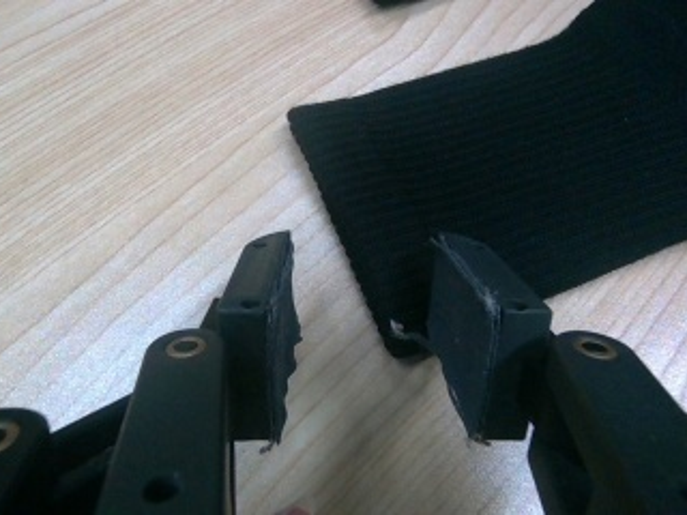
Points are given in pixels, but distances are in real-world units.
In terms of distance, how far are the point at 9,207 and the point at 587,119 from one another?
168 millimetres

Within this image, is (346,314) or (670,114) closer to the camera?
(346,314)

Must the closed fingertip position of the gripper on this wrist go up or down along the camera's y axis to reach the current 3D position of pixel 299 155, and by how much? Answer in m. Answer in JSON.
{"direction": "up", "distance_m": 0.037}

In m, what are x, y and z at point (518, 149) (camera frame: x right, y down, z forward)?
(0.048, -0.030, 0.131)

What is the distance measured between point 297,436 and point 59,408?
0.187 feet

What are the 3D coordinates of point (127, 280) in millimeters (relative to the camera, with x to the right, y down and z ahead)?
(-57, 6, 120)

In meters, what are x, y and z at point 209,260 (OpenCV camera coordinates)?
(-0.036, 0.001, 0.122)

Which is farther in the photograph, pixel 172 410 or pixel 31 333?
pixel 31 333

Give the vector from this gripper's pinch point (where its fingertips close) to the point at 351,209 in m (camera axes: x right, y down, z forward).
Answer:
(-0.002, -0.019, 0.002)

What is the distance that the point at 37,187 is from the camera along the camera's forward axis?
13.2cm

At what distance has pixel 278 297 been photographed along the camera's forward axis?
7.9 centimetres

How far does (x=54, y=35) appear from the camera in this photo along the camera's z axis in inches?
6.21

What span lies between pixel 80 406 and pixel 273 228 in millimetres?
64

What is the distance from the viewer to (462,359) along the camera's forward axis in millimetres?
82

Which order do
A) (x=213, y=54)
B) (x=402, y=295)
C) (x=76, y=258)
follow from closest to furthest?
(x=402, y=295), (x=76, y=258), (x=213, y=54)

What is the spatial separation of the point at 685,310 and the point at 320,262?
0.293ft

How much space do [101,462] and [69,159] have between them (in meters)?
0.107

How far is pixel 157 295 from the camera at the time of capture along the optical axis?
11.8 cm

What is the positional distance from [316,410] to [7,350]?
79 mm

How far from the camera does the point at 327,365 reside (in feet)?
0.362

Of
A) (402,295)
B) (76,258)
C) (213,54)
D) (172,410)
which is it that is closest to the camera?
(172,410)

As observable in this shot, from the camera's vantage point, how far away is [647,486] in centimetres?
4.7

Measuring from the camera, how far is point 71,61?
0.500ft

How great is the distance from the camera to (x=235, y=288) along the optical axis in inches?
3.03

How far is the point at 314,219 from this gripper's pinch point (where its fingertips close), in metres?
0.025

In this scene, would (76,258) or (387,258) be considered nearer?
(387,258)

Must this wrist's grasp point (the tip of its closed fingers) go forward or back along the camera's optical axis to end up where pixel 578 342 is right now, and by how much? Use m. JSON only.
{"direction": "back", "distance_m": 0.044}
